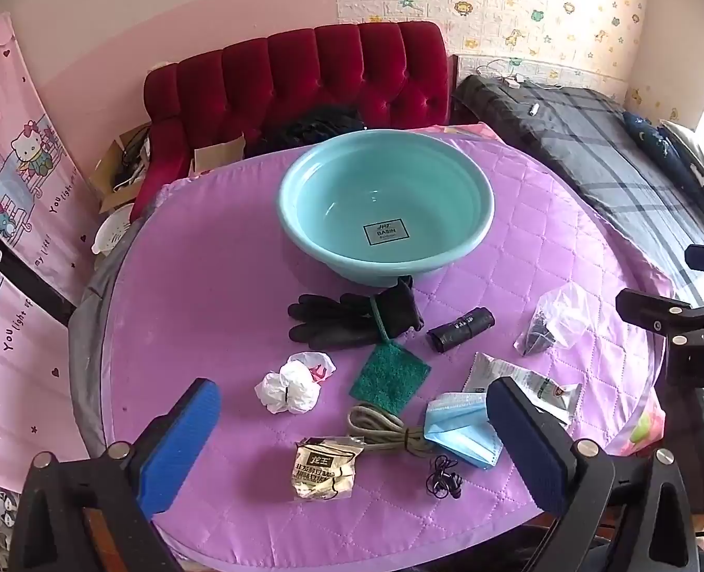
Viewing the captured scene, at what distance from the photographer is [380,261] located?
433mm

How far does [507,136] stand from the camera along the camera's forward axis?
1091 millimetres

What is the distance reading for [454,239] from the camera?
0.410 meters

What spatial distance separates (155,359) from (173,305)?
0.083m

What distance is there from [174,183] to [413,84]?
104.7cm

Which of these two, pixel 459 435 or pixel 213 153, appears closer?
pixel 459 435

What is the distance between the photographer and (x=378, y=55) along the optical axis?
3.350 ft

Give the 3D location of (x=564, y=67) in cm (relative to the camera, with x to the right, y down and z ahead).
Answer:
(121.8, -125.5, 120.0)

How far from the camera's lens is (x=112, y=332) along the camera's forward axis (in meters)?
0.380

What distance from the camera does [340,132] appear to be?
1028 millimetres

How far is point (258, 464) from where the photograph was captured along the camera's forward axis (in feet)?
0.978

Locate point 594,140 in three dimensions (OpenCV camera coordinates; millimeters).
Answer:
(1087, -656, 1016)

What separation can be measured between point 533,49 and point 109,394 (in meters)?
2.075

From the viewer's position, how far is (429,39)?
0.994 metres

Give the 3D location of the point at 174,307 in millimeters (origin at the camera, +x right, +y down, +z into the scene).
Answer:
(-252, 31, 405)

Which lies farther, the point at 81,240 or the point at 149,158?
the point at 81,240

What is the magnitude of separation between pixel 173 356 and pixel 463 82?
1602 mm

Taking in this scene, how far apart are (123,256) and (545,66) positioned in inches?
78.58

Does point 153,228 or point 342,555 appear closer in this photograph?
point 342,555

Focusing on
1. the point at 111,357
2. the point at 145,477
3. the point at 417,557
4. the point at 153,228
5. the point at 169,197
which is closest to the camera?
the point at 145,477

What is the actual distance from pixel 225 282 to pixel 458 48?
4.905 ft

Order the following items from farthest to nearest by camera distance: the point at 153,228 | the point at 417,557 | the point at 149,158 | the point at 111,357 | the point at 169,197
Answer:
the point at 149,158 > the point at 169,197 > the point at 153,228 > the point at 111,357 > the point at 417,557

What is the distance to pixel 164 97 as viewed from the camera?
0.926 m
